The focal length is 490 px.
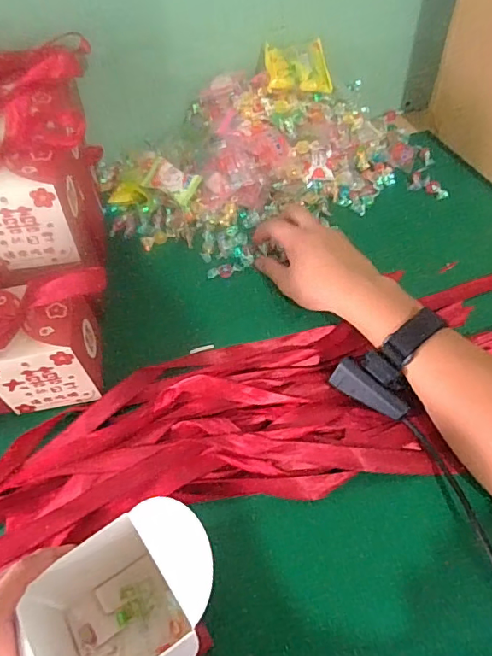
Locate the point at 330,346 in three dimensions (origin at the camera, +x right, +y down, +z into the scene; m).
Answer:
(0.081, 0.017, 0.466)

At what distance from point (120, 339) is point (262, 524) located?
226 mm

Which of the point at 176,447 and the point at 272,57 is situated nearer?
the point at 176,447

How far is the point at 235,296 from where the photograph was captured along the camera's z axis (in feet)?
1.75

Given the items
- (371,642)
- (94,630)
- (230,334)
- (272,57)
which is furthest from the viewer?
(272,57)

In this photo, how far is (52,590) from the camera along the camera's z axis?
0.32 metres

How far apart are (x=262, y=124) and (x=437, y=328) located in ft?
1.03

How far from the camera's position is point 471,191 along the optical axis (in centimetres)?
60.2

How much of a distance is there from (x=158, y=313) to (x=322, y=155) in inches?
10.89

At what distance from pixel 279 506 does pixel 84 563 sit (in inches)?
6.55

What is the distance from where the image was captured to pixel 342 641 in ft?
1.33

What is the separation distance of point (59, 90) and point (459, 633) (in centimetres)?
57.3

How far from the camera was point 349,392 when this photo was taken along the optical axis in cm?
43.1

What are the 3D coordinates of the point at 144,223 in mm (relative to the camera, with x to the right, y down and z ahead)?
(-125, -129, 604)

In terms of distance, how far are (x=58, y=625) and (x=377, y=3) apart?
742 millimetres

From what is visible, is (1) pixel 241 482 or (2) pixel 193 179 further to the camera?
(2) pixel 193 179

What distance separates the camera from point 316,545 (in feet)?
1.37

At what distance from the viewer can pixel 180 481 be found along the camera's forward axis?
1.320 feet

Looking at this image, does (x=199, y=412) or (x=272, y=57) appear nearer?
(x=199, y=412)

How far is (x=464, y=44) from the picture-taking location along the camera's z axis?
1.885 ft

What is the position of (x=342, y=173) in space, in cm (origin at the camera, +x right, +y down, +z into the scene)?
(12.3, -19.6, 62.3)

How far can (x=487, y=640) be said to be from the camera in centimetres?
37.4

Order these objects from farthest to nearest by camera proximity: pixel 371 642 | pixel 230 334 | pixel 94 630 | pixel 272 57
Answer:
1. pixel 272 57
2. pixel 230 334
3. pixel 371 642
4. pixel 94 630
